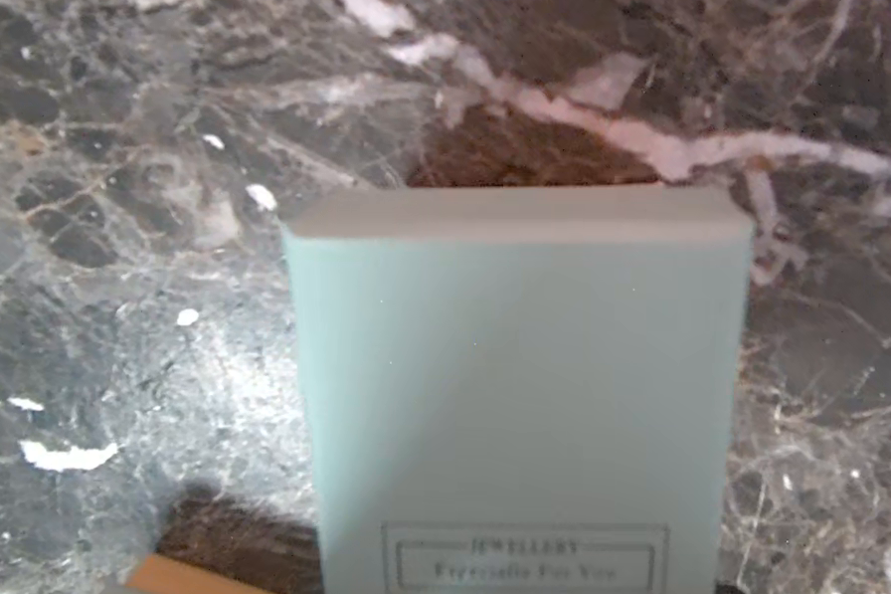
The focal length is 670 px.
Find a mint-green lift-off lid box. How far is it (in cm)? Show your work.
Location: (522, 329)
Edges: (318, 496), (720, 496)
Size in the image = 720 - 318 = 402 px
Physical size ≈ 4.8 cm
Distance = focal length × physical size / size in the image = 670 × 4.8 / 402 = 8.0 cm
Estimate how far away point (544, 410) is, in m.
0.078
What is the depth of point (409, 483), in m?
0.080
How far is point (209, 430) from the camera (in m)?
0.141
